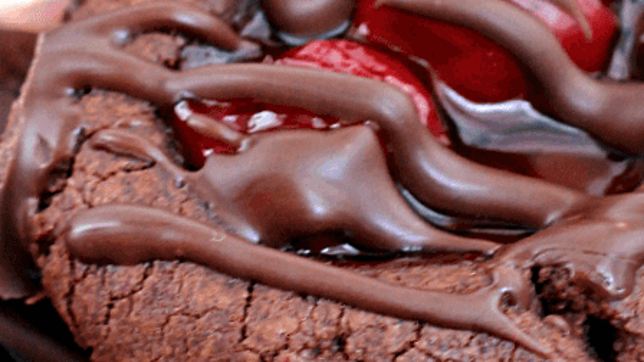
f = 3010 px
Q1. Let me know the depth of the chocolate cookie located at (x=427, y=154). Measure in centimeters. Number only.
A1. 21.9

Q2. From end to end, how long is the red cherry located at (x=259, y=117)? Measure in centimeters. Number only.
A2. 1.8

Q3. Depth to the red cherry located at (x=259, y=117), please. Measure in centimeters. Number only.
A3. 22.3

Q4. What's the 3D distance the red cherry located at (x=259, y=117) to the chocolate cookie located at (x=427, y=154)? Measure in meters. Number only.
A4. 0.014

